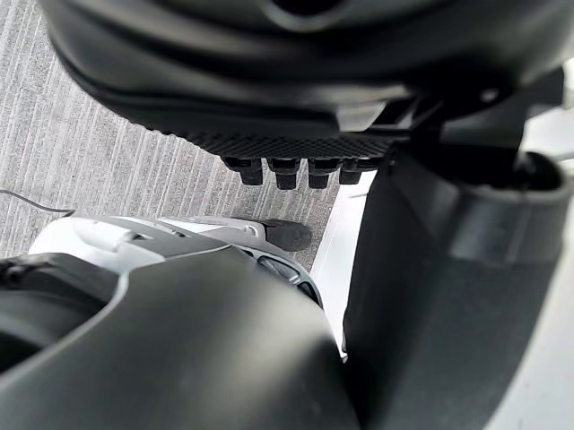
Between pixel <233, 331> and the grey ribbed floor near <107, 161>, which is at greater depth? The grey ribbed floor near <107, 161> sits farther back.
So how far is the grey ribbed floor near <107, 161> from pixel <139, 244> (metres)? Estimated: 0.558 m.
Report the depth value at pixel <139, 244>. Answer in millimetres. 104 mm, roughly.
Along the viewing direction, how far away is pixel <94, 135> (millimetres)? The camera is 525 mm from pixel <94, 135>.
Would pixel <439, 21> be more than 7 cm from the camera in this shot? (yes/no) No
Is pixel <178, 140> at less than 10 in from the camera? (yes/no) No
